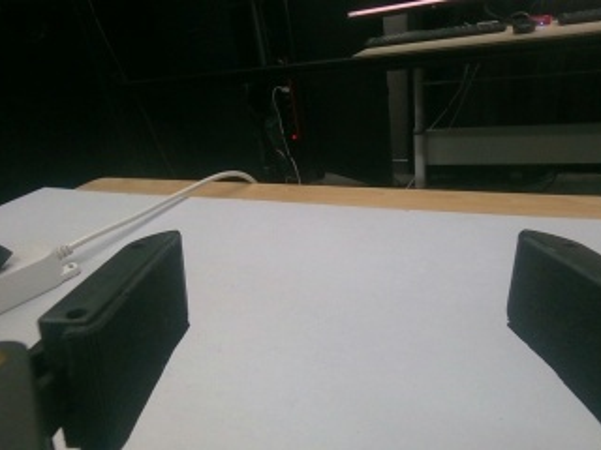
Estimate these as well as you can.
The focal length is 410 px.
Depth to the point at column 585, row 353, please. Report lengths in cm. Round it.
~8 centimeters.
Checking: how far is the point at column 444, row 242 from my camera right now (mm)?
~355 millimeters.
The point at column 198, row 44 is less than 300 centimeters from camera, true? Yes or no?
Yes.
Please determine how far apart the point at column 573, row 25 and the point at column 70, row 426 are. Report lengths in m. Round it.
~1.49 meters.
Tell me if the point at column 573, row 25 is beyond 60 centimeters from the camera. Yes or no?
Yes.
